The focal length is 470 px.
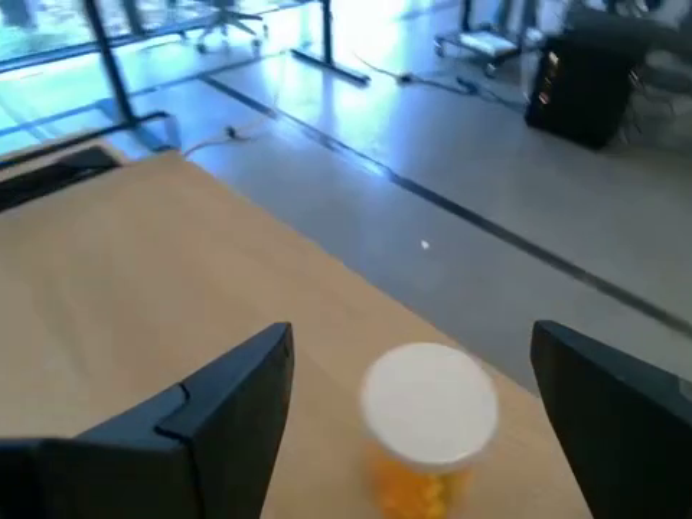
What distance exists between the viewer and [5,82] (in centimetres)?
274.9

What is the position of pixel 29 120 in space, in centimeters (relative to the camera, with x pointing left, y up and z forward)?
(159.4, 70.3, 243.3)

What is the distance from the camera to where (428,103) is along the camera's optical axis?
259.4 centimetres

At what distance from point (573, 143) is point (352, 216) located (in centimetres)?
129.9

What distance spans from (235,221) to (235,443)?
0.269m

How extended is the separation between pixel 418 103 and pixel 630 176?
1.154 metres

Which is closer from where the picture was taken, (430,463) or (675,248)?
(430,463)

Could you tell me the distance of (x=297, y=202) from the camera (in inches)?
75.14

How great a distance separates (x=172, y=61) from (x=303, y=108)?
105.9cm

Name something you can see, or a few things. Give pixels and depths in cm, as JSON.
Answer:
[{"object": "orange bottle", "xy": [428, 418], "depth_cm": 14.5}]

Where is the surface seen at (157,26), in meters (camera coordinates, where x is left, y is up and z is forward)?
(1.177, 1.464, 2.985)

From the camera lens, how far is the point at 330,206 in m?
1.887

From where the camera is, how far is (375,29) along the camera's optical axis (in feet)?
11.045

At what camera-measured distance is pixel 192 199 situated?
1.140 feet

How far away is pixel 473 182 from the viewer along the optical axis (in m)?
2.034

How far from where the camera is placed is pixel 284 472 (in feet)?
0.659

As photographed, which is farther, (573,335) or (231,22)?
(231,22)

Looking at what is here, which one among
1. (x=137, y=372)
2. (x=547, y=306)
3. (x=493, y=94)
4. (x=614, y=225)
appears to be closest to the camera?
(x=137, y=372)
